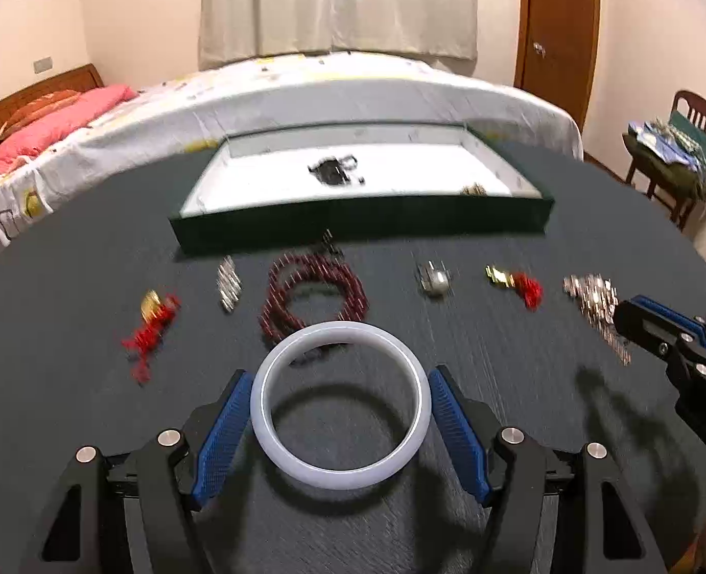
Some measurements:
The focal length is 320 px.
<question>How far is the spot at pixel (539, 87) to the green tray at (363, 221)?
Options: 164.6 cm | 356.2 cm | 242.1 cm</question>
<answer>242.1 cm</answer>
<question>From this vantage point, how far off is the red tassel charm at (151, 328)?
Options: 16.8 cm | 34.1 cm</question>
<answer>16.8 cm</answer>
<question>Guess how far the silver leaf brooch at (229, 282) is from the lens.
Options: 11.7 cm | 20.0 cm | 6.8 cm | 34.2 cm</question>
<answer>20.0 cm</answer>
